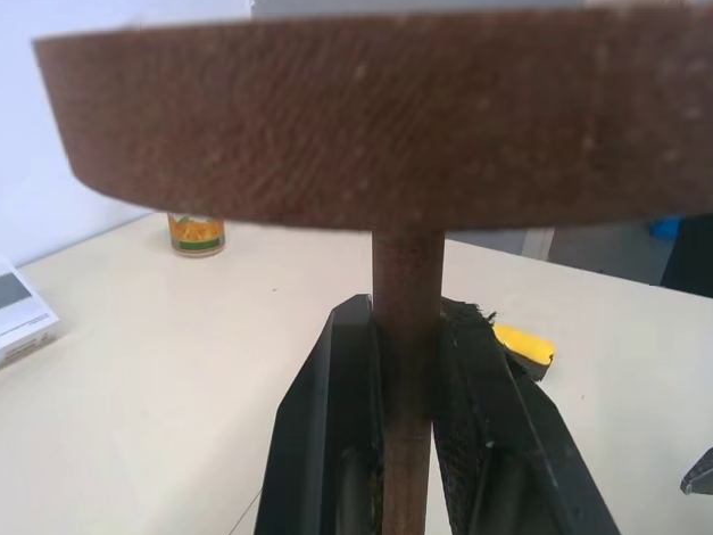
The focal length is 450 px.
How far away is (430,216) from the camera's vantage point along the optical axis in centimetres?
5.1

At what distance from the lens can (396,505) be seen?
96 millimetres

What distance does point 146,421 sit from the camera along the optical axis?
31.2 centimetres

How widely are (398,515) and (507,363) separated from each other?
49mm

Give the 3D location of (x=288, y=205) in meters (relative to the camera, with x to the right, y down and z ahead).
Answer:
(-0.008, -0.007, 0.053)

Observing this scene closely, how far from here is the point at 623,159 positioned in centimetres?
4.8

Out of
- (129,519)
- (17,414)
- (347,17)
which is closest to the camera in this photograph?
(347,17)

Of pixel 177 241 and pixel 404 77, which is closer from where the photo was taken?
pixel 404 77

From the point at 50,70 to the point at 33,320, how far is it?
1.240 feet

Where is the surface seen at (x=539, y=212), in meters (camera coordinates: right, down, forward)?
(0.020, -0.006, 0.050)

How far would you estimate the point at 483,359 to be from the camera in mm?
71

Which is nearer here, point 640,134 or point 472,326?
point 640,134

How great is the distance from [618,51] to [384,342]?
0.054m

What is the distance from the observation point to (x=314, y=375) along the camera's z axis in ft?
0.232

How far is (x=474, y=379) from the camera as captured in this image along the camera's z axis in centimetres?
6.6

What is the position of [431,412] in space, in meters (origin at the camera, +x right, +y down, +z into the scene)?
(0.014, 0.027, 0.084)

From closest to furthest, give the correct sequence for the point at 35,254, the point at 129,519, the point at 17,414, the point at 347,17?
the point at 347,17
the point at 129,519
the point at 17,414
the point at 35,254

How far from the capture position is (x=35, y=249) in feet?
1.641

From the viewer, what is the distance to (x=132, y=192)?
62 mm

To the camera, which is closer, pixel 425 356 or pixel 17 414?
pixel 425 356

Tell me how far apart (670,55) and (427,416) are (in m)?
0.066

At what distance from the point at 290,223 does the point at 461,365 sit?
35 mm

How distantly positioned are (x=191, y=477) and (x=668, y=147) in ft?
0.986
